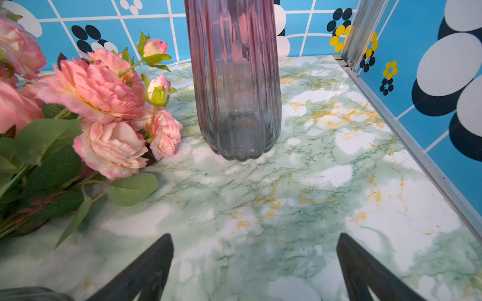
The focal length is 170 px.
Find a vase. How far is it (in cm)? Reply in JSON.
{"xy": [231, 30], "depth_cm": 12.3}
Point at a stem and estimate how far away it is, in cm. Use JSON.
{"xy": [122, 73], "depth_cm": 16.4}
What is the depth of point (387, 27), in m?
0.341
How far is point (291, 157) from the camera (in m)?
0.217
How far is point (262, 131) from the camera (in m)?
0.179
